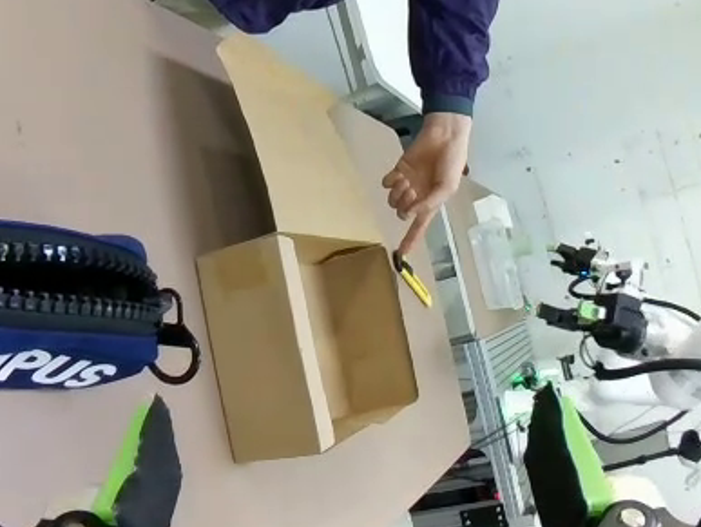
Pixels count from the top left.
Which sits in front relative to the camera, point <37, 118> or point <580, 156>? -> Point <37, 118>
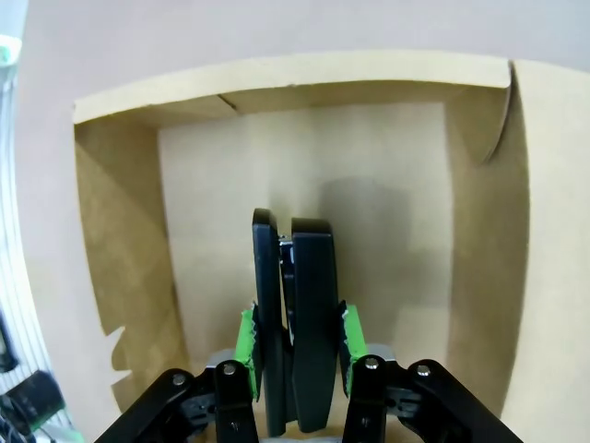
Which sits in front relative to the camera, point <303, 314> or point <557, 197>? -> Point <557, 197>
